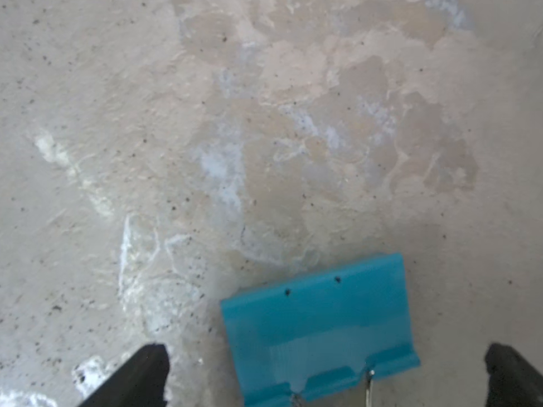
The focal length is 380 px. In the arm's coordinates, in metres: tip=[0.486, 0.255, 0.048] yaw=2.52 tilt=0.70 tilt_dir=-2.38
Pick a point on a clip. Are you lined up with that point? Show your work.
Clip: at (319, 336)
Where the gripper would land, going straight down: (324, 361)
Gap right in the image ≈ -0.002 m
Gap up in the image ≈ 0.006 m
Image right, in the arm's axes = (cos(yaw), sin(yaw)) = (cos(2.52), sin(2.52)) = (-0.813, 0.582)
Image up, in the arm's axes = (-sin(yaw), cos(yaw)) = (-0.582, -0.813)
Move = gap right × image right + gap up × image up = -0.002 × (-0.813, 0.582) + 0.006 × (-0.582, -0.813) = (-0.002, -0.006) m
Target = tip + move = (0.486, 0.255) + (-0.002, -0.006) = (0.484, 0.249) m
Length of the move = √((-0.002)² + (-0.006)²) = 0.006 m
Lined up (within 0.02 m)? 0.006 < 0.02, so yes
